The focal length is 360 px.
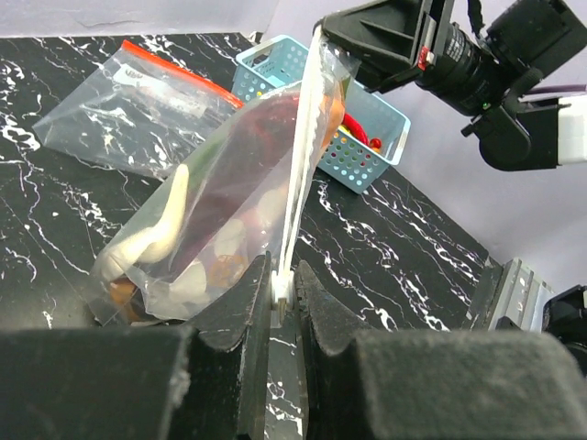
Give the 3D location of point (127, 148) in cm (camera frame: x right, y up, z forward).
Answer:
(-19.6, 9.1, 44.1)

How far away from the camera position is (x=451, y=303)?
52.9cm

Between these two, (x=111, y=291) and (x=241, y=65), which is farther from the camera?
(x=241, y=65)

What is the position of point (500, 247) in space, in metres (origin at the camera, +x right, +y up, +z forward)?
(0.422, -0.049, 0.705)

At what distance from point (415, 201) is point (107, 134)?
521mm

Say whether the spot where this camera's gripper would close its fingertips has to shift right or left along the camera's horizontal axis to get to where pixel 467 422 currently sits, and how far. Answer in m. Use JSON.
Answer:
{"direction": "right", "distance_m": 0.016}

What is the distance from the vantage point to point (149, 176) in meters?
0.428

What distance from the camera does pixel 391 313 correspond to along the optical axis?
1.520 feet

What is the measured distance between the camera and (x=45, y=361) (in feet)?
0.103

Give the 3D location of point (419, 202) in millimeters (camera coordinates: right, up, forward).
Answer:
(251, 38, 678)

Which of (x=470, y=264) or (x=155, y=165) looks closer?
(x=155, y=165)

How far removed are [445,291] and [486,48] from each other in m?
0.343

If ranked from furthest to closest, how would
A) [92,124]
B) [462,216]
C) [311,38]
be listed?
[311,38] → [462,216] → [92,124]

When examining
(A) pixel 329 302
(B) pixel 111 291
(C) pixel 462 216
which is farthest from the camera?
(C) pixel 462 216

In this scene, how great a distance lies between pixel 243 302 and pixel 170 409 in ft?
0.206

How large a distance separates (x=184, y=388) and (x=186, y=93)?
579 millimetres

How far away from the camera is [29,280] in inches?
11.80

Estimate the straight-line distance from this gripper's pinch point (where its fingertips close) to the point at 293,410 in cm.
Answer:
23.7

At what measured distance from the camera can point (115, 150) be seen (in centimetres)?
43.0

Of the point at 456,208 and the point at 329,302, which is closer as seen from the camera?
the point at 329,302

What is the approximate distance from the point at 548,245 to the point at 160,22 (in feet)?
2.679

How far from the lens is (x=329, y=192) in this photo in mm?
570

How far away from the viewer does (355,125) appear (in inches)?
26.37

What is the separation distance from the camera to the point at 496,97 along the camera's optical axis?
352 mm

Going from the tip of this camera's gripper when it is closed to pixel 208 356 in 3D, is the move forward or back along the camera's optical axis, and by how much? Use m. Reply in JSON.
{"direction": "back", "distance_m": 0.108}

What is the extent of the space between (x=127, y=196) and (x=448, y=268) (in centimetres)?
49.0

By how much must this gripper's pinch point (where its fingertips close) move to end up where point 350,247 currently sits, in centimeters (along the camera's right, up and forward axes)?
(9.2, -1.7, 35.9)
